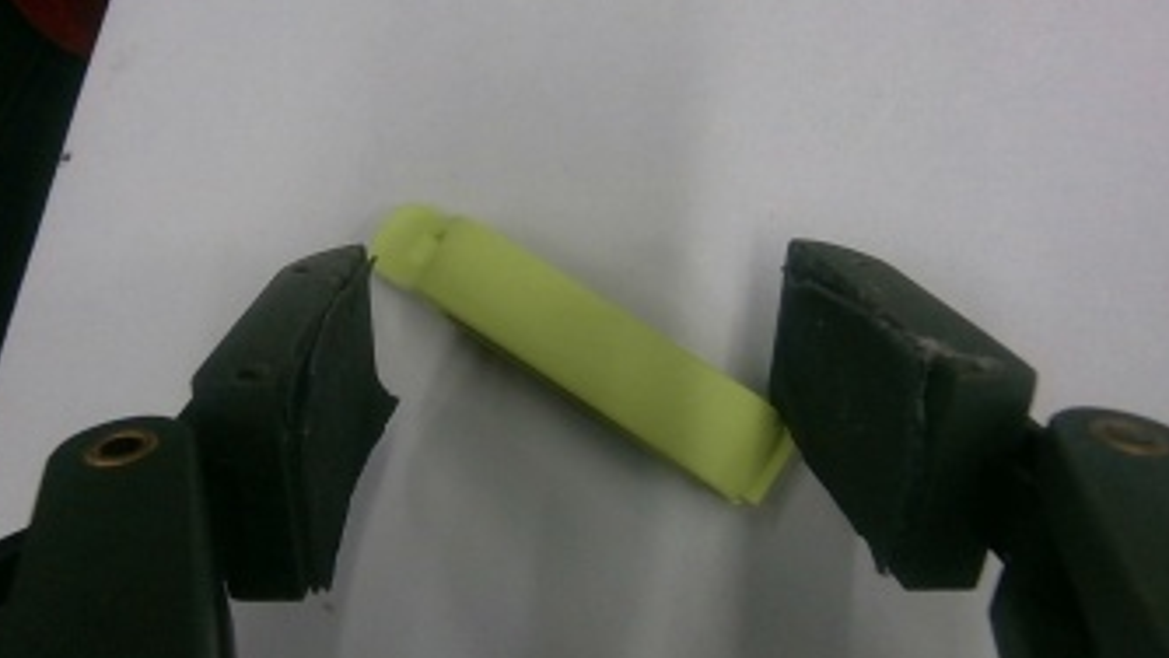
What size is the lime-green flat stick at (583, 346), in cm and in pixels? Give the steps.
Actual span ≈ 6.7 cm
Opposite edges: (383, 220), (777, 468)
Apparent span = √((777 - 383)² + (468 - 220)²) = 466 px
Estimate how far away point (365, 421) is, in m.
0.095
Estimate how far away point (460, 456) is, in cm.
11.1
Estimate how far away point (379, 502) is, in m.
0.111
